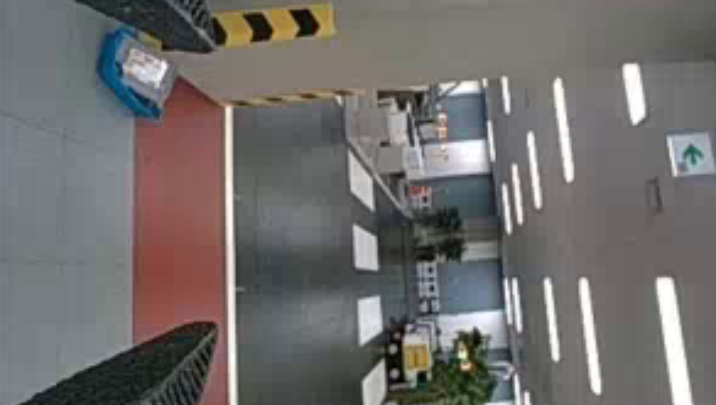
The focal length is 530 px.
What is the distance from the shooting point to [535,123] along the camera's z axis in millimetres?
8076

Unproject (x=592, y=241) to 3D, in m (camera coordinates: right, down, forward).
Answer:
(2.524, 0.425, 5.474)

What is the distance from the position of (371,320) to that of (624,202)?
13.433 ft

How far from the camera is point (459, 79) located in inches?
107.35

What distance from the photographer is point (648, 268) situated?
3.896 metres

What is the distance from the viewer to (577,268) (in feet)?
20.509

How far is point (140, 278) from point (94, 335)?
320 mm

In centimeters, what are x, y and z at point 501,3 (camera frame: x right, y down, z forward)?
(56.4, -78.2, 201.1)

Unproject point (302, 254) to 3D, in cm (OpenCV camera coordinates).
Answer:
(-43.3, 41.8, 448.4)

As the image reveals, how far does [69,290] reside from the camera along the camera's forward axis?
1799mm

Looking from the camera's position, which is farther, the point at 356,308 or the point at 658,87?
the point at 356,308

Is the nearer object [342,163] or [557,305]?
[342,163]

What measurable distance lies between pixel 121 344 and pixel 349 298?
4.186 meters

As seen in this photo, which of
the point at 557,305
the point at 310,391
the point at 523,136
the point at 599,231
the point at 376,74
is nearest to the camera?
the point at 376,74

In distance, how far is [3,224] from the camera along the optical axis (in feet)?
5.117

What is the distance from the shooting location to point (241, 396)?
9.996 ft

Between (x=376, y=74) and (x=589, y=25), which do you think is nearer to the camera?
(x=589, y=25)

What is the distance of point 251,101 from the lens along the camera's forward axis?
116.91 inches

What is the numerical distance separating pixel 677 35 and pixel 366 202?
19.058 ft

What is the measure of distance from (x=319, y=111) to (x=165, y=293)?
11.473ft

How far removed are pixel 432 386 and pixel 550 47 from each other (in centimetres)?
708.9

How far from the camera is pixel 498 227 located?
14137 millimetres

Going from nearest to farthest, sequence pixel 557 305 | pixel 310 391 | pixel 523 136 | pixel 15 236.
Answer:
pixel 15 236
pixel 310 391
pixel 557 305
pixel 523 136
